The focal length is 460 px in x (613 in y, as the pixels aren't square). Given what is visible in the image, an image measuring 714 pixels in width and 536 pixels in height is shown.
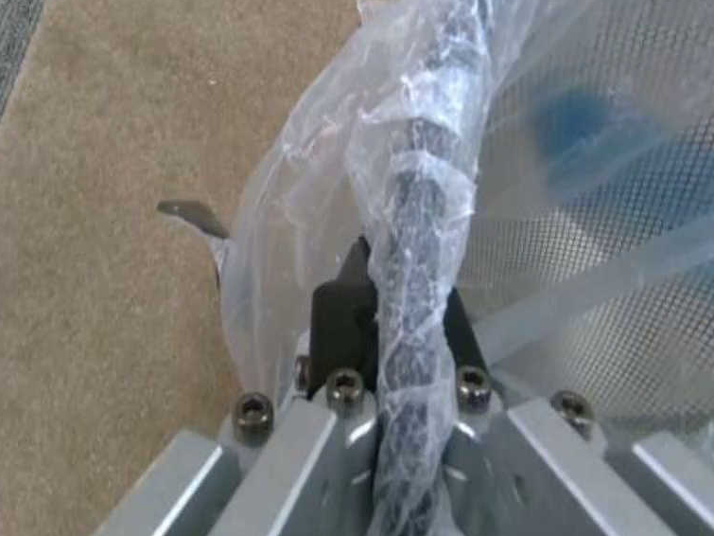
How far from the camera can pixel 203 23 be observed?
481 mm

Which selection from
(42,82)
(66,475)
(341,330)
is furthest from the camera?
(42,82)

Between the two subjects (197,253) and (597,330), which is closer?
(597,330)

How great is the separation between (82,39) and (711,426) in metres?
0.539

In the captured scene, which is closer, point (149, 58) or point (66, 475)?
point (66, 475)

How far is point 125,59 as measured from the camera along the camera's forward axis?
1.469 ft

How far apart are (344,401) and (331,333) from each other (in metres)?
0.020

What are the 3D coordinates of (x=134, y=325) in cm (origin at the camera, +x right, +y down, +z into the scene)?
(-20.0, 3.9, 40.0)

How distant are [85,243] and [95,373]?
0.292 ft

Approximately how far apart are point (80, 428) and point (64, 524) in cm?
5.7

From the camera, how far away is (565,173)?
0.818 feet

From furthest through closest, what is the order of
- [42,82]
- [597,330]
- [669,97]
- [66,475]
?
1. [42,82]
2. [66,475]
3. [597,330]
4. [669,97]

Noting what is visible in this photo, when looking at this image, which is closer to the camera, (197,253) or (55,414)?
(55,414)

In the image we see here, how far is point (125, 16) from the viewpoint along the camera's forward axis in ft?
1.498

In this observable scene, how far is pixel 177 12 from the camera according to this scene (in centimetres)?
47.5

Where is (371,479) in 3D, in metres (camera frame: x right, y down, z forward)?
(0.003, 0.035, 0.102)

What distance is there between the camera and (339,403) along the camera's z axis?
9.8 centimetres

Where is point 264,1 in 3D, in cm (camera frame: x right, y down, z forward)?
(-10.4, -22.2, 50.8)

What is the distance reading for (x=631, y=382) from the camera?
9.70 inches

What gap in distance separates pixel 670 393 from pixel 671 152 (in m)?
0.088

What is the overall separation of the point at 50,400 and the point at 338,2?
0.426m

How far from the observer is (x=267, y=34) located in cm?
50.1

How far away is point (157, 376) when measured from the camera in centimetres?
39.8
